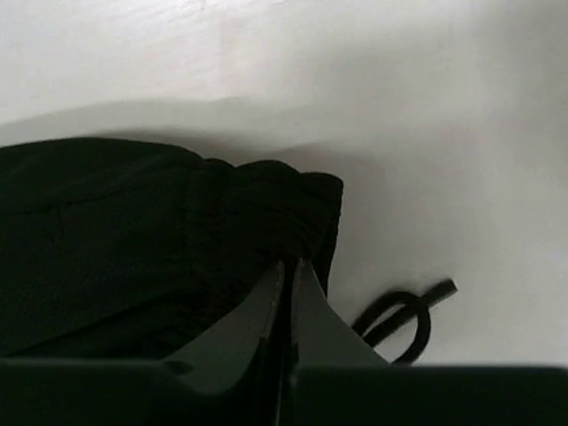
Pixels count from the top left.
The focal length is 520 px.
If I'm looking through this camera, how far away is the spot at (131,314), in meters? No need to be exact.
0.18 meters
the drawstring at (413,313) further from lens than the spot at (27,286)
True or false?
true
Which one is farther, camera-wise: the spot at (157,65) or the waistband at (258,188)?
the spot at (157,65)
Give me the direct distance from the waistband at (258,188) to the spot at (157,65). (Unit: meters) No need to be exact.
0.07 meters
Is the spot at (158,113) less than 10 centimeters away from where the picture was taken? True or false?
false
